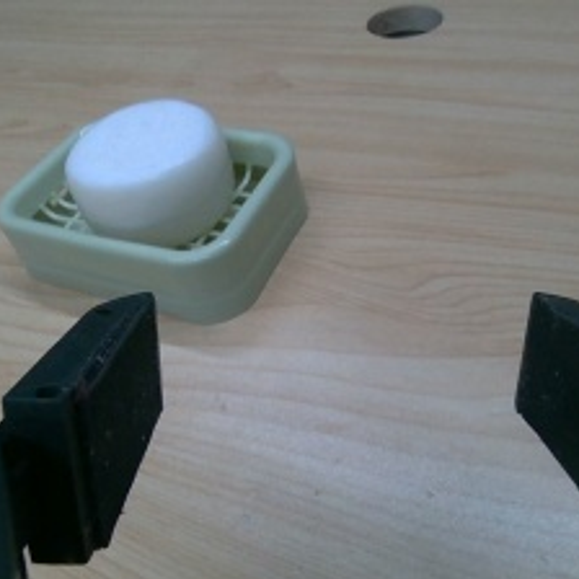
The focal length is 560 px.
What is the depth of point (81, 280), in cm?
23.9
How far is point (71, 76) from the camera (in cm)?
40.1
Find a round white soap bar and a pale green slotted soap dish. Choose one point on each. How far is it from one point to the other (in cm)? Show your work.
Round white soap bar: pixel (148, 161), depth ≈ 21.4 cm
Pale green slotted soap dish: pixel (205, 277), depth ≈ 20.6 cm
Gap in the image plane ≈ 5.0 cm
Depth gap = 21.4 − 20.6 = 0.8 cm
Straight-line distance = √(gap in the image plane² + depth gap²) = √(5.0² + 0.8²) = 5.1 cm
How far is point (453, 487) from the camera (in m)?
0.168
